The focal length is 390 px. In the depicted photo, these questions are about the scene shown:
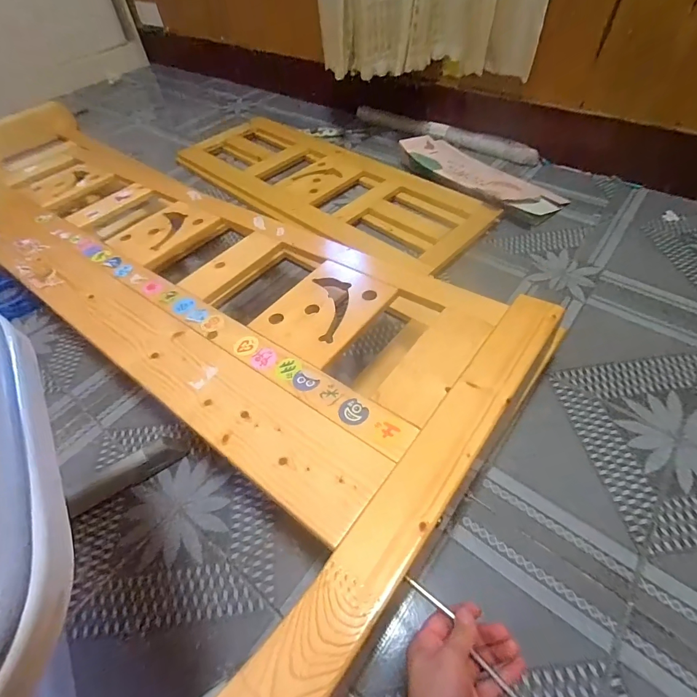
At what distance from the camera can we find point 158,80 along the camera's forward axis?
1783 millimetres

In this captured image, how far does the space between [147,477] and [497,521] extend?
1.894 feet

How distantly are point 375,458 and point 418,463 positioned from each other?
0.166 feet

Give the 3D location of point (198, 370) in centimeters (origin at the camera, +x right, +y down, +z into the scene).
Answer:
(-22.4, 3.3, 57.9)

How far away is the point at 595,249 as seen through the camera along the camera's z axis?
0.982 meters

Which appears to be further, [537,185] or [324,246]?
[537,185]

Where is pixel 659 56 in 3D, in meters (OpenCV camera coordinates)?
(0.715, -0.672, 0.893)

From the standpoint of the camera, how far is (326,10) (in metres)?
1.092

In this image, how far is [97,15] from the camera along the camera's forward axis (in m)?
1.872

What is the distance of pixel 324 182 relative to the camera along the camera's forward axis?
1.152 m

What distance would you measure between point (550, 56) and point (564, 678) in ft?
4.723

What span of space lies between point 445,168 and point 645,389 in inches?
31.71

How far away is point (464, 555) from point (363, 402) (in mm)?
286

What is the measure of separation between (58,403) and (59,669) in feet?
1.605

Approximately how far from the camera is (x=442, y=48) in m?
1.152

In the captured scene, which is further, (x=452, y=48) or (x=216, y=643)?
(x=452, y=48)

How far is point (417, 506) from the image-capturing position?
0.420m

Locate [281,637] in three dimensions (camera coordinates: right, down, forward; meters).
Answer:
(-0.060, 0.256, 0.344)

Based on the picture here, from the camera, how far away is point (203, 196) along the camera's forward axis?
0.929 m

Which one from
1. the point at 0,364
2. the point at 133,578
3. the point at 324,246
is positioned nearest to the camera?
the point at 0,364

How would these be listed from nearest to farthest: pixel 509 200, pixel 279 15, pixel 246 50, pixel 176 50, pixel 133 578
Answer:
pixel 133 578 → pixel 509 200 → pixel 279 15 → pixel 246 50 → pixel 176 50

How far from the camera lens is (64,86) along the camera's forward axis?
192.0 centimetres

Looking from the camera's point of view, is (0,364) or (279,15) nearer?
(0,364)
